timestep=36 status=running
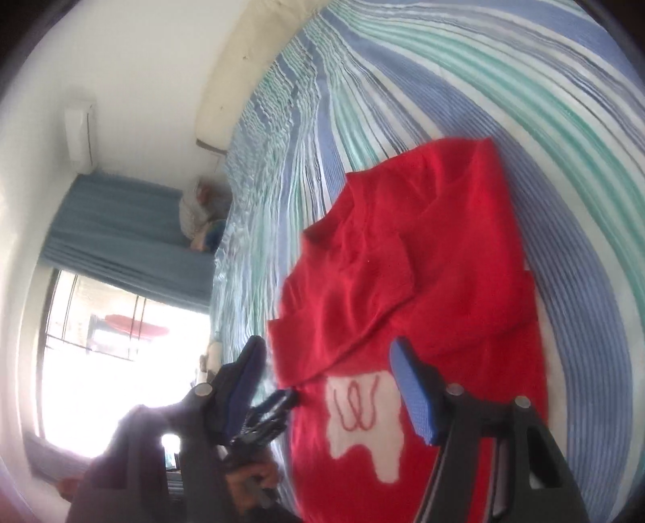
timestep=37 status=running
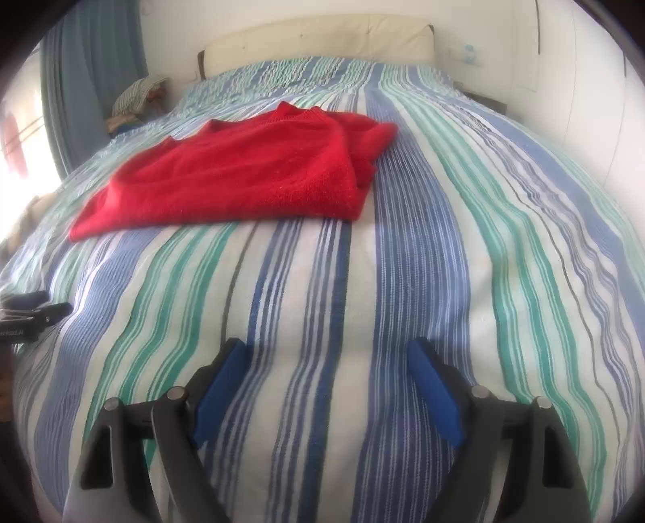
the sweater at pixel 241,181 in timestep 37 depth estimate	6.3 inches
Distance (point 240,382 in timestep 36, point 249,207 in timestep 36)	40.9 inches
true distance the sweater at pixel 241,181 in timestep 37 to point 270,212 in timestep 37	1.8 inches
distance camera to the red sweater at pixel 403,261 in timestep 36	9.0 inches
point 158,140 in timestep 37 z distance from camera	17.2 inches
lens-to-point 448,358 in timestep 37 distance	3.1 inches
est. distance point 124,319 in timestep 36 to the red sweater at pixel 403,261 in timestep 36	121.5 inches
